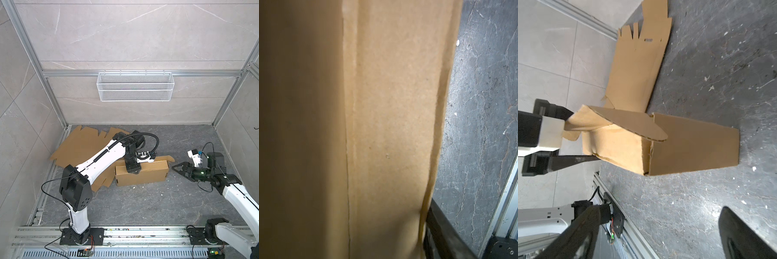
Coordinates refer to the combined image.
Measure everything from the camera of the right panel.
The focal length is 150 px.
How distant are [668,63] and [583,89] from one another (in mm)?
554

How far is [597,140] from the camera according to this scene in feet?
0.803

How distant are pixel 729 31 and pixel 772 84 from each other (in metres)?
0.121

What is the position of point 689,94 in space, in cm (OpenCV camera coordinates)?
(8.9, -6.8, 30.2)

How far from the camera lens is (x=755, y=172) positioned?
0.186 m

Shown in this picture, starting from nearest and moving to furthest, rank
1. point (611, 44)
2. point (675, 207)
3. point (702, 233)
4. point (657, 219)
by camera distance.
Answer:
point (702, 233) → point (675, 207) → point (657, 219) → point (611, 44)

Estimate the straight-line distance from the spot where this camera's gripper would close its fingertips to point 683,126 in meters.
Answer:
0.076

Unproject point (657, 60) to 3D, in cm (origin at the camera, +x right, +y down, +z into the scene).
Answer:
(2.8, -18.6, 41.8)

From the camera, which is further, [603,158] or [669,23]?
[669,23]

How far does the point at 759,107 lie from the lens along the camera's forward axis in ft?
0.623

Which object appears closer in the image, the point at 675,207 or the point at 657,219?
the point at 675,207

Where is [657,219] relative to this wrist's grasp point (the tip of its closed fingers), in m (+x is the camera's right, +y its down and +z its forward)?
(0.017, 0.151, 0.254)

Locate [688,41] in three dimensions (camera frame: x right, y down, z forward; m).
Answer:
(0.093, -0.185, 0.320)

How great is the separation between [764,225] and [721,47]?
0.263 metres

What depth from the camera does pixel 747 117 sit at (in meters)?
0.201

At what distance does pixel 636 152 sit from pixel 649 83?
345 mm

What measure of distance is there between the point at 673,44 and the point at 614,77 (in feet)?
1.389

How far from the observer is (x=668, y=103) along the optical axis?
0.358 meters

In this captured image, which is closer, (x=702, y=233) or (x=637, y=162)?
(x=637, y=162)

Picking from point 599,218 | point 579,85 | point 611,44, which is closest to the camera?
point 599,218

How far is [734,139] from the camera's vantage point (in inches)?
7.71

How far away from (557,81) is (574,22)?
28.2 centimetres

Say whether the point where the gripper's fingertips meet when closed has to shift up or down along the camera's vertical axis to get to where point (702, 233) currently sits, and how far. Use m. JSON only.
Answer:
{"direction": "down", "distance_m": 0.117}

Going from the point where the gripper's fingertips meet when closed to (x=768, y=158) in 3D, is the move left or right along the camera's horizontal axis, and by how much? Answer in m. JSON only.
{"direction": "right", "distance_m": 0.150}

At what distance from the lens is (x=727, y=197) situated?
21.4cm

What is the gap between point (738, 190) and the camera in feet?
0.661

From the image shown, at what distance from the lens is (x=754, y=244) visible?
0.058m
